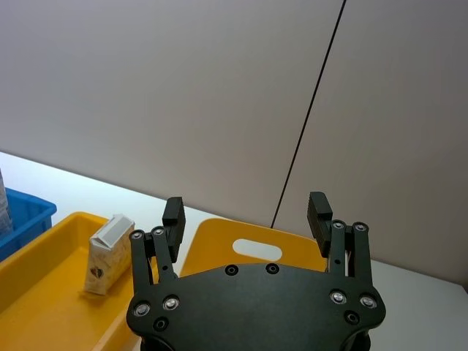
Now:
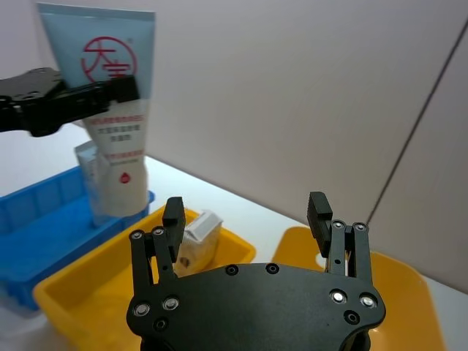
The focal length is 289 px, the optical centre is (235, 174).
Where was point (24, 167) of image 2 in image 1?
out of view
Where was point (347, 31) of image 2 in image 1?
[241, 31]
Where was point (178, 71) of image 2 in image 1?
[68, 66]
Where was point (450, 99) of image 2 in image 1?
[328, 94]
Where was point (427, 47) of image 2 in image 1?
[307, 49]
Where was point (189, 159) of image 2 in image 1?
[92, 163]
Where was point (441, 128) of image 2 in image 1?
[324, 118]
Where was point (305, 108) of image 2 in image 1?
[208, 104]
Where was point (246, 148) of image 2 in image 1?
[154, 146]
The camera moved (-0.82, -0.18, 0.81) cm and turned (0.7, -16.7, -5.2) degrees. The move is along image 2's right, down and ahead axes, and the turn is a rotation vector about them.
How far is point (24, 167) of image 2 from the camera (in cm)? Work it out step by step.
Same point in image 1: out of view, so can't triangulate
Depth ~ 65.9 cm
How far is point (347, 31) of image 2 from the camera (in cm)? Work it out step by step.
Same point in image 1: (241, 31)
Lens distortion: small
Corrected for the turn = (241, 31) rotated by (-0.7, 16.7, 5.2) degrees = (342, 32)
Parallax in x = 342 - 347 = -5 px, too small to triangulate
Depth ~ 45.7 cm
